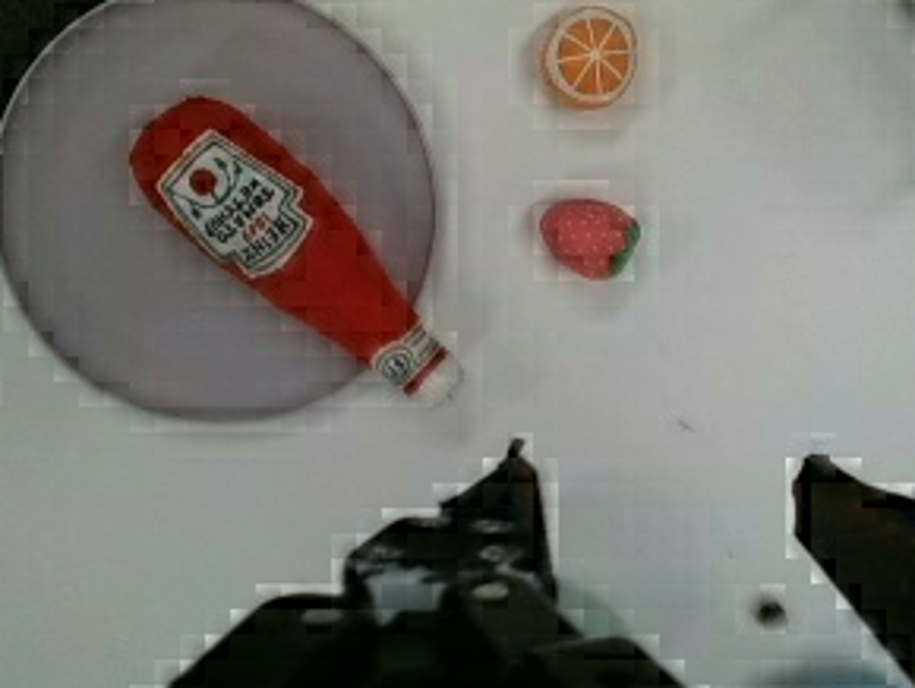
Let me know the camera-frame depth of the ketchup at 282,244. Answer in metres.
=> 0.488 metres, roughly.
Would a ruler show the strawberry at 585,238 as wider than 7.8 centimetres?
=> No
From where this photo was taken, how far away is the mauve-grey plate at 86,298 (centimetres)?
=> 52.9 centimetres from the camera.
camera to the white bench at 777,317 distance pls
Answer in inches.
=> Roughly 21.7 inches.
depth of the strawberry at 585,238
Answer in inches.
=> 20.9 inches from the camera.
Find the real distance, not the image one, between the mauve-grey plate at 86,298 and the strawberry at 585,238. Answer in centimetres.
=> I'd say 27.4 centimetres.
